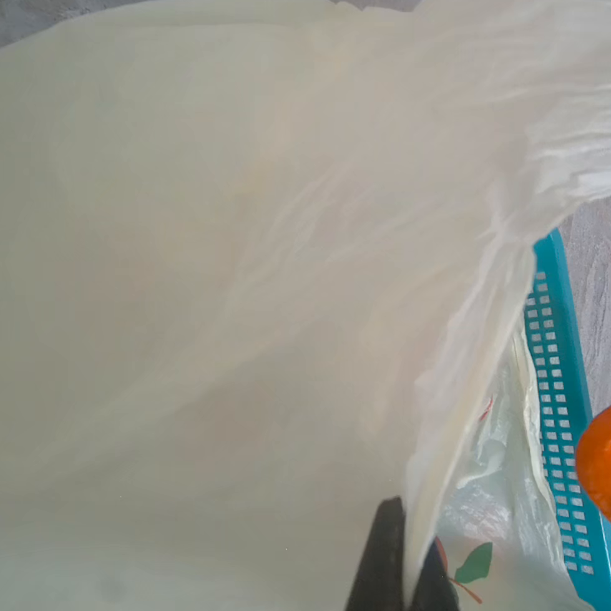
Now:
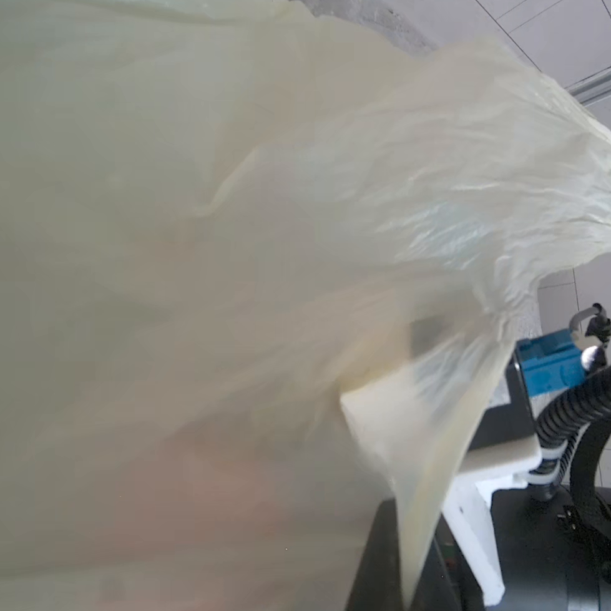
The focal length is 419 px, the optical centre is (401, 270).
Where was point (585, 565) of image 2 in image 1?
moved
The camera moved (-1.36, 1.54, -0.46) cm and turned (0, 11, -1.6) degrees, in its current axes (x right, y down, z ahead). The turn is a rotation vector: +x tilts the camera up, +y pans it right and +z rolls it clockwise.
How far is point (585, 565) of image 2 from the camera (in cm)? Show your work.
Same point in image 1: it moved, so can't triangulate
Estimated depth: about 15.3 cm
